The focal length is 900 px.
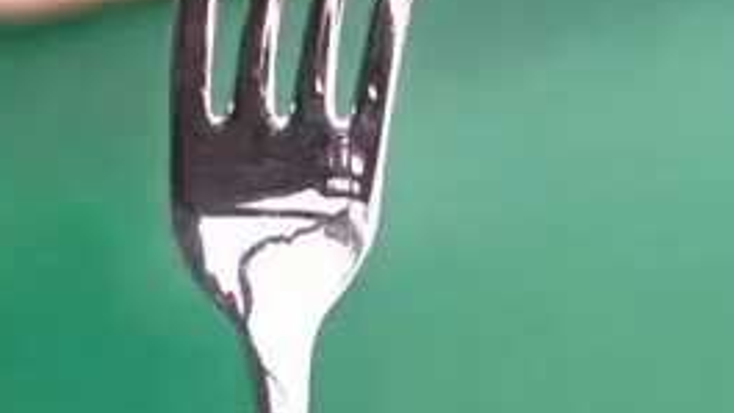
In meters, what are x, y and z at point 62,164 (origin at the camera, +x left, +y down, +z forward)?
(0.065, -0.009, 0.187)

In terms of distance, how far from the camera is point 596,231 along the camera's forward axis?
231mm

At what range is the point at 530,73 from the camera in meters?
0.223

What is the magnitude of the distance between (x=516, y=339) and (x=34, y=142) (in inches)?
4.82

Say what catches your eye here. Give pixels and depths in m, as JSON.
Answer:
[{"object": "fork", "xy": [253, 164], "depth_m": 0.113}]

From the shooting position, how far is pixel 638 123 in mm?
233

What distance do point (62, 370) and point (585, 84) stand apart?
0.455ft

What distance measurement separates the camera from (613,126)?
23.1 centimetres

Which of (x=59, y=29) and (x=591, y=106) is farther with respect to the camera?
(x=591, y=106)

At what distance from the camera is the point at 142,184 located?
0.632 feet

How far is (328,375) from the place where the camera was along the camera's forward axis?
0.686ft

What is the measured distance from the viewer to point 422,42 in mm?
213

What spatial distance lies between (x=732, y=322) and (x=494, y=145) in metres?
0.080

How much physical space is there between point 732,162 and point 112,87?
15.3cm

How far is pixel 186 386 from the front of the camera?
0.648 ft

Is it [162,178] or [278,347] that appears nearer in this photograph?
[278,347]

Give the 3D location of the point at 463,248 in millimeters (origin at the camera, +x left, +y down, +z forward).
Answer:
(-22, 10, 219)

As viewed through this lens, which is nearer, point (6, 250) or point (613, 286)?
point (6, 250)
